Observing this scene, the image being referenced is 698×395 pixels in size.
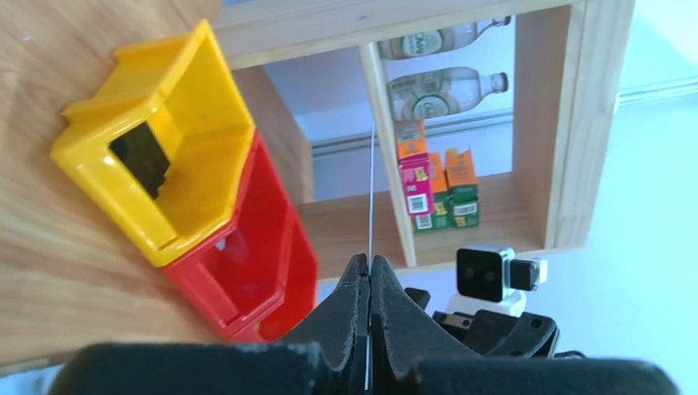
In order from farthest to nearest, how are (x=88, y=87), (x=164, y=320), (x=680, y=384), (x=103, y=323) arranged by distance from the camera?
(x=680, y=384), (x=164, y=320), (x=88, y=87), (x=103, y=323)

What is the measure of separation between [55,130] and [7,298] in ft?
0.388

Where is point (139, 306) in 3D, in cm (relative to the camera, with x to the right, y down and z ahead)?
(-17.3, 9.0, 36.0)

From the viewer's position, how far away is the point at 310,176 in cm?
97.2

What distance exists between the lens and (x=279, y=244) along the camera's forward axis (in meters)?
0.500

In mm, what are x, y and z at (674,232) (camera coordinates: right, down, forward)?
(644, 69, 803)

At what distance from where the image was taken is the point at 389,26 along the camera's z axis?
1.442 feet

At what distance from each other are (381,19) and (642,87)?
0.750 metres

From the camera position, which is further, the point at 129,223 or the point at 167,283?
the point at 167,283

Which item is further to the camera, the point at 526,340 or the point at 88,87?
the point at 88,87

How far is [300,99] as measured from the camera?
2.893ft

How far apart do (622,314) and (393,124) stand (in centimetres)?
56.9

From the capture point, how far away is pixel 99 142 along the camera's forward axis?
0.282 meters

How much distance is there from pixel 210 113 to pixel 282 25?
0.143m

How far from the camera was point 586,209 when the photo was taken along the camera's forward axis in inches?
23.07

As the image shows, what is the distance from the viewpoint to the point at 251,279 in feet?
1.547

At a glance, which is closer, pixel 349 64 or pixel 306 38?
pixel 306 38

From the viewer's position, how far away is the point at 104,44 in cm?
37.3

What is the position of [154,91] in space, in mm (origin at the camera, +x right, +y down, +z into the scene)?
(-131, -71, 298)

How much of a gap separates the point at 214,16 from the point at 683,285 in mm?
925

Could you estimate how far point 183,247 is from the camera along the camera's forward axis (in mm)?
353

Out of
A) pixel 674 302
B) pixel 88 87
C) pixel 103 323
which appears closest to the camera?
pixel 103 323

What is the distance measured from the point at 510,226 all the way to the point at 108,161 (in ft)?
1.922
